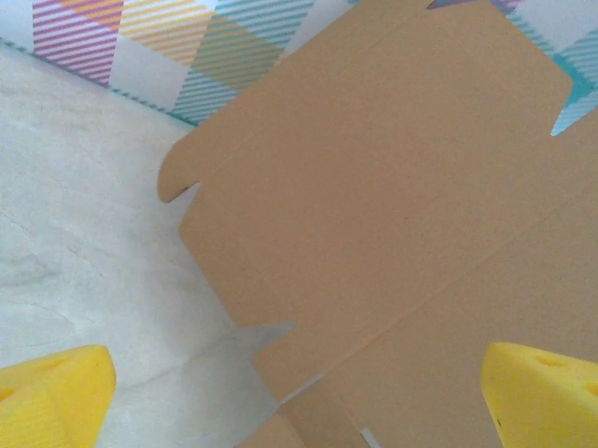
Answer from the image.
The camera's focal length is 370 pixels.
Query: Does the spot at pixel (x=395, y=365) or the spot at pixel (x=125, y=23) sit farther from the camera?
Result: spot at pixel (x=125, y=23)
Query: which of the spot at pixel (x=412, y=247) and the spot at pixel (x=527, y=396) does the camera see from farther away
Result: spot at pixel (x=412, y=247)
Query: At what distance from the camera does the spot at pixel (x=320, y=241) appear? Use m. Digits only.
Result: 0.322
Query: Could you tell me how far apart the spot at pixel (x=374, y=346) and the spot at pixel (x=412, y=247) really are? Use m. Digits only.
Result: 0.087
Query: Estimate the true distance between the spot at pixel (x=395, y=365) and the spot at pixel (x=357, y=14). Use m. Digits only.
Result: 0.317
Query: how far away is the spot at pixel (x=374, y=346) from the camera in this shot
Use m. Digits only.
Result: 0.301
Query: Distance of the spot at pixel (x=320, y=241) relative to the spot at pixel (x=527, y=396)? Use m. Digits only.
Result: 0.248
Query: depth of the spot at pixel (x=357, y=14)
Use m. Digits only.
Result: 0.344
